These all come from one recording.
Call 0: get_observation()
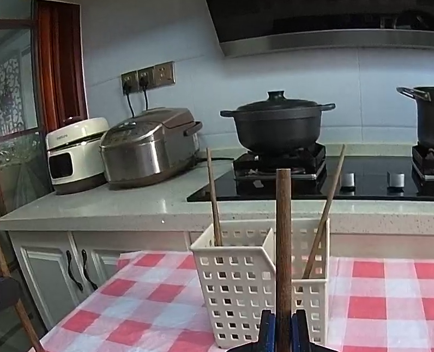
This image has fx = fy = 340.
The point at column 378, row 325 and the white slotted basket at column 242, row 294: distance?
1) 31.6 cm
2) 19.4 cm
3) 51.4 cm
2
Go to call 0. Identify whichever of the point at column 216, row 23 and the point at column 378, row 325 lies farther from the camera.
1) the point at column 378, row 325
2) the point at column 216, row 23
2
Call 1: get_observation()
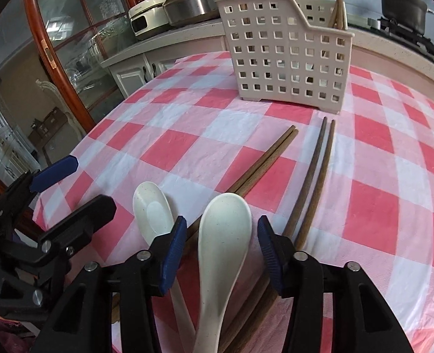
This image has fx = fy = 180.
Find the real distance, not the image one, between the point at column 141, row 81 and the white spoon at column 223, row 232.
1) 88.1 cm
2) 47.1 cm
1
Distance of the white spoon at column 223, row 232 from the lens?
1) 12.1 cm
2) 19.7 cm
1
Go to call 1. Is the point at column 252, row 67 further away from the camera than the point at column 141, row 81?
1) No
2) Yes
1
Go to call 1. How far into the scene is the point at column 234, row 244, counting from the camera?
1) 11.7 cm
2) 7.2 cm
1
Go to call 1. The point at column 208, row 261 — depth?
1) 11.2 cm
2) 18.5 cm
1
